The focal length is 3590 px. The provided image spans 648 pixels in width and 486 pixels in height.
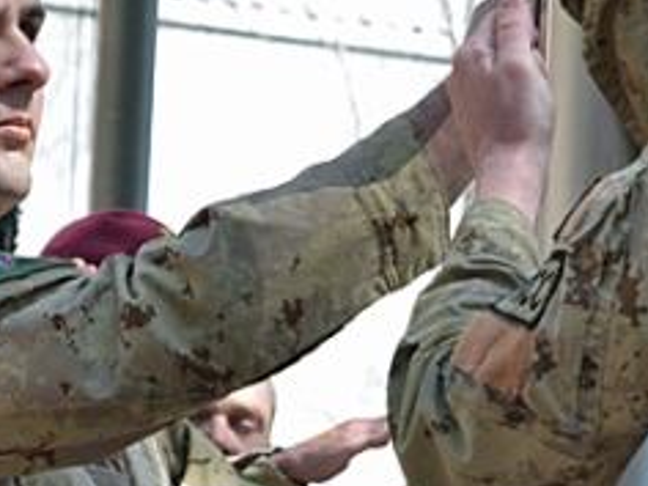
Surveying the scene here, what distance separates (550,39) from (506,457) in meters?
1.62

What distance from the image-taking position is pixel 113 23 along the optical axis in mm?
9812

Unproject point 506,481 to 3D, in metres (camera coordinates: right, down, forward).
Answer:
(0.18, 0.24, 3.55)

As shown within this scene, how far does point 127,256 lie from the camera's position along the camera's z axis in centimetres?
415

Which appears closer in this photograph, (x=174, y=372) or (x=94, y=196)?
(x=174, y=372)

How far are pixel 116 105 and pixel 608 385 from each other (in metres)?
6.39

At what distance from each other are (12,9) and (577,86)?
83 cm

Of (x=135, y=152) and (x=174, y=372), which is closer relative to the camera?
(x=174, y=372)

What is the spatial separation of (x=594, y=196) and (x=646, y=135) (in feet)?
2.25

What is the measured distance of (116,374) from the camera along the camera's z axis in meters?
4.00

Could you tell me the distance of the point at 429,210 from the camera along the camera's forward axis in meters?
4.19

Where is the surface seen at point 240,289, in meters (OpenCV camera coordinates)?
(-0.09, 0.05, 4.04)

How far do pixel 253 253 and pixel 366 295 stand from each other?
0.52 ft

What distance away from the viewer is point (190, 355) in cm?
401

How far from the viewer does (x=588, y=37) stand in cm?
422

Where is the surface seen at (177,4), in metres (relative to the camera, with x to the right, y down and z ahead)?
(-0.84, -1.36, 20.53)

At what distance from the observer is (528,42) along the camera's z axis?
4009 millimetres

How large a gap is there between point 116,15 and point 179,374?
585 cm

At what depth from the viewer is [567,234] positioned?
11.6 feet

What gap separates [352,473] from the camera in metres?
18.7
